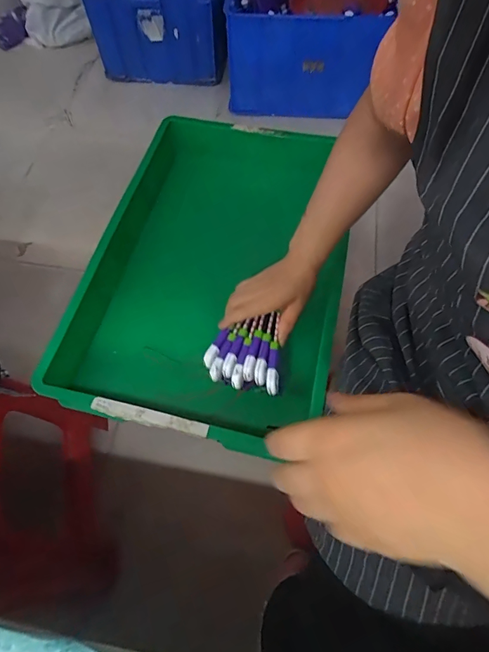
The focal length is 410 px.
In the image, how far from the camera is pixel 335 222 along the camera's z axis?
50.9 cm

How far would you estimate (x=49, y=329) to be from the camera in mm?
1250

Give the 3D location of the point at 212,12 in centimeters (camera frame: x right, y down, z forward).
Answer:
(-11.1, -107.6, 132.9)

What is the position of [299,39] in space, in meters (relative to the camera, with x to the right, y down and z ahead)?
(0.176, -0.925, 1.268)

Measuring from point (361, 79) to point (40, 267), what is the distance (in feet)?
4.18

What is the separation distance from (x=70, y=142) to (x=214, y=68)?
0.62 m

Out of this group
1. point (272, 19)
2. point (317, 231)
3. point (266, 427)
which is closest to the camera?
point (317, 231)

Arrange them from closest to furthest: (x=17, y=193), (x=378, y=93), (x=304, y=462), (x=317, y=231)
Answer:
(x=304, y=462), (x=378, y=93), (x=317, y=231), (x=17, y=193)

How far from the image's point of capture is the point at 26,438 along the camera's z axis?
885 mm

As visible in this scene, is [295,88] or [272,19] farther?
[295,88]

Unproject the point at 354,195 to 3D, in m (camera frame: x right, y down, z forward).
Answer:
(0.134, -0.160, 0.495)

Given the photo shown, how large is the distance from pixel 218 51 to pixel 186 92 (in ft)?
0.64

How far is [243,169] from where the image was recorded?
0.74 meters

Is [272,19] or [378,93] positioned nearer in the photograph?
[378,93]

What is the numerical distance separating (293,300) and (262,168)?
1.086 ft

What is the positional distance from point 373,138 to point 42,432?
875 millimetres

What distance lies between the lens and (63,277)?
1259 millimetres

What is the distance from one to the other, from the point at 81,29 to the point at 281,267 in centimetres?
182.8

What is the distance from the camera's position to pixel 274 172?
0.74m

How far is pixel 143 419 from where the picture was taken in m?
0.50

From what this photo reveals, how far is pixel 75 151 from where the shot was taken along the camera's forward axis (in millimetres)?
1471

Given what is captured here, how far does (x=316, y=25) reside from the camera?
1259 millimetres

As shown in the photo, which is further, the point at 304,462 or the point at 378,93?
the point at 378,93
